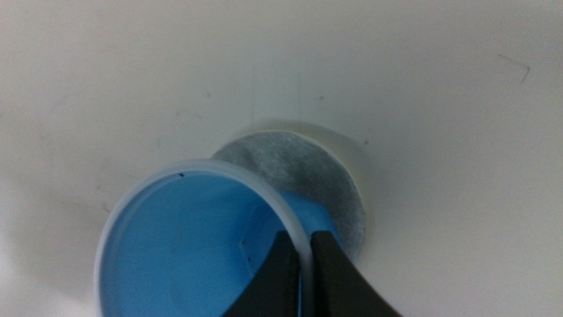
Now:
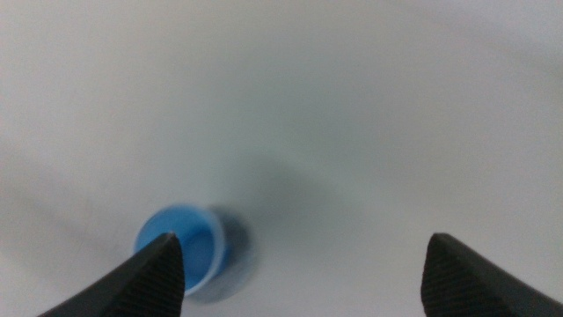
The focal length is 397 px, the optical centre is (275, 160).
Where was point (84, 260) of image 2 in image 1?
[49, 234]
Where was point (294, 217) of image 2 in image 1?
[429, 131]
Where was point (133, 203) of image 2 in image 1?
[103, 130]
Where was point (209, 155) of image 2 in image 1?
[227, 12]
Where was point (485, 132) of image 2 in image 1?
out of view
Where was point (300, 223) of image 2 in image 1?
[444, 142]
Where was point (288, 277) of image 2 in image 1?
[423, 255]
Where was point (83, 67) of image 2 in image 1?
out of view
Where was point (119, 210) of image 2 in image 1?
[83, 145]
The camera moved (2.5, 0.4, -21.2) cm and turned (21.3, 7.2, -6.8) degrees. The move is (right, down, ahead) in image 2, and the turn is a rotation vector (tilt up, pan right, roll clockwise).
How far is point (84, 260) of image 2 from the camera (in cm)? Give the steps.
Match in image 1: (49, 234)
Lens distortion: small
Without the rotation = (49, 234) rotated by (-21.3, -7.2, 6.8) degrees = (-84, 383)
Shift in x = -84 - 84 = -168 px
Pixels from centre = -84 - 275 = -359 px
Depth = (focal length · move right - pixels from centre · move ahead) / shift = (397 · 2.5 - (-359) · (-21.2)) / (-168) = (992.5 - 7610.8) / (-168) = -6618.3 / (-168) = 39.4 cm
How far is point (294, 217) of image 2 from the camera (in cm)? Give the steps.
Match in image 1: (429, 131)
Lens distortion: small
Without the rotation = (429, 131) rotated by (-21.3, -7.2, 6.8) degrees = (373, 296)
Shift in x = 373 - 294 = 79 px
Pixels from centre = 373 - 275 = 98 px
Depth = (focal length · move right - pixels from centre · move ahead) / shift = (397 · 2.5 - 98 · (-21.2)) / 79 = (992.5 - (-2077.6)) / 79 = 3070.1 / 79 = 38.9 cm
